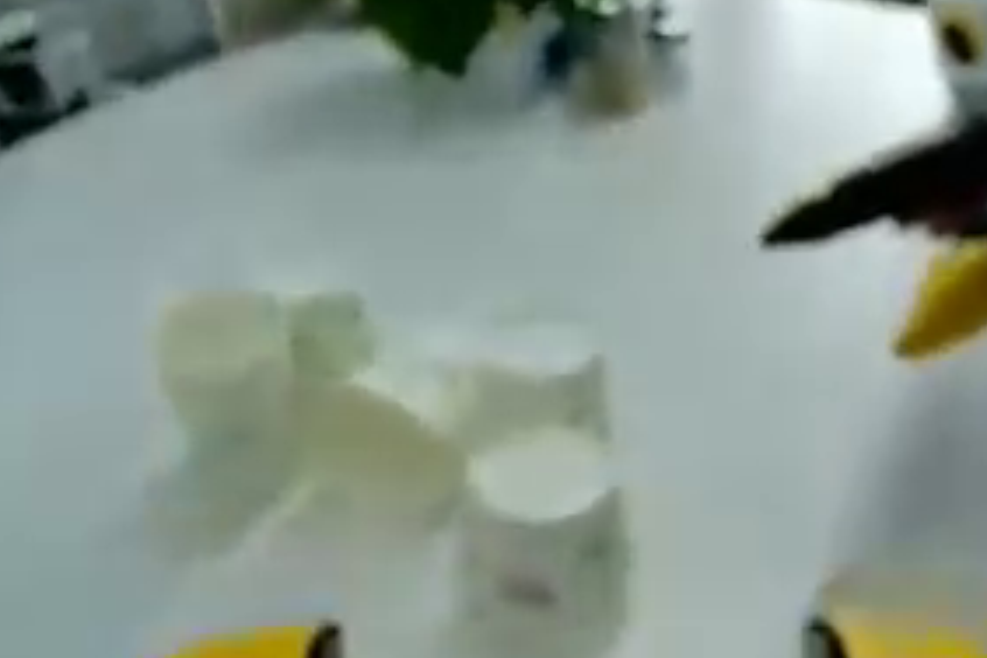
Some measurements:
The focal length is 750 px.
[request] What width must the gripper clear to close on the white paper cup at (x=544, y=519), in centimeters? Roughly is fine.
[reply] Probably around 6 centimetres.
[request] Find the depth of the white paper cup at (x=544, y=519). [centimeters] Roughly is fine.
[reply] Close to 23 centimetres.
